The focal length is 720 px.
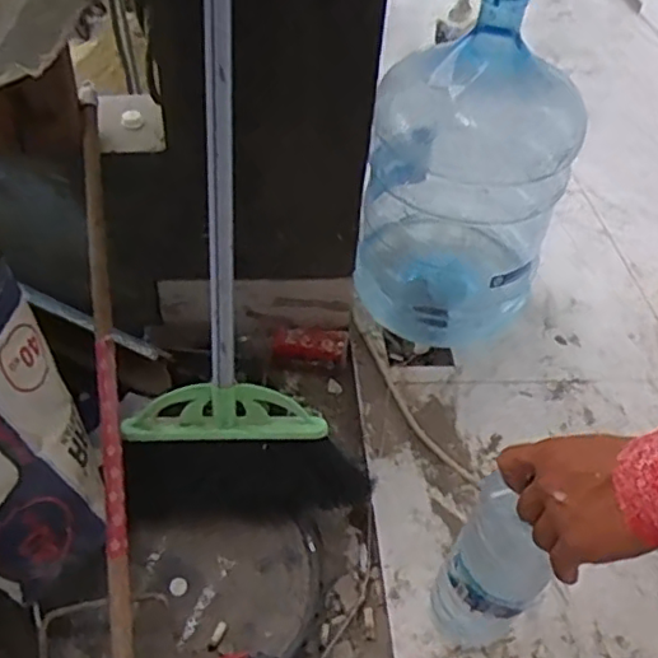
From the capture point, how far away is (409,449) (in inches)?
37.09

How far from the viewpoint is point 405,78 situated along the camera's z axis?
0.879 m

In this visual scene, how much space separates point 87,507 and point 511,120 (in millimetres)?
640

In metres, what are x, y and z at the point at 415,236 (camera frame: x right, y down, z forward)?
(0.141, -0.152, 1.183)

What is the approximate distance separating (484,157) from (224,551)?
544mm

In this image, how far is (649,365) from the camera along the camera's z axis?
1075 mm

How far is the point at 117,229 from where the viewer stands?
0.901 meters

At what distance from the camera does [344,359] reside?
102.7cm

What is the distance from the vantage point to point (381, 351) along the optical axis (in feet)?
3.476

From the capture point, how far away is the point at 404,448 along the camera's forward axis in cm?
94.4

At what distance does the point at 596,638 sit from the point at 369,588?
0.811 ft

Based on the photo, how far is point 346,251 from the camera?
3.208ft

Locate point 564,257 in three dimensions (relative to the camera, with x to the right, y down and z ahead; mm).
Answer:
(405, -122, 1249)

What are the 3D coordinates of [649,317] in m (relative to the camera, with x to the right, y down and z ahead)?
(0.507, -0.018, 1.149)

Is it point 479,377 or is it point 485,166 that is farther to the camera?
point 479,377

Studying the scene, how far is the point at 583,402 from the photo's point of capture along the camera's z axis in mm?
1028

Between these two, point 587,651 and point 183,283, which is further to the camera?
point 183,283

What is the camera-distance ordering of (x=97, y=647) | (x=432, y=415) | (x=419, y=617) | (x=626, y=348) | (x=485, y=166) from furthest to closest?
1. (x=626, y=348)
2. (x=432, y=415)
3. (x=485, y=166)
4. (x=419, y=617)
5. (x=97, y=647)

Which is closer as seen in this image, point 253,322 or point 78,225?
point 78,225

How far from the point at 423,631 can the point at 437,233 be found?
65.9 centimetres

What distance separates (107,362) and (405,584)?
41.0 centimetres

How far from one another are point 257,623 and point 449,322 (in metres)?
0.514

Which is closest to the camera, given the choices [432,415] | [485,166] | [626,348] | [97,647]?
[97,647]
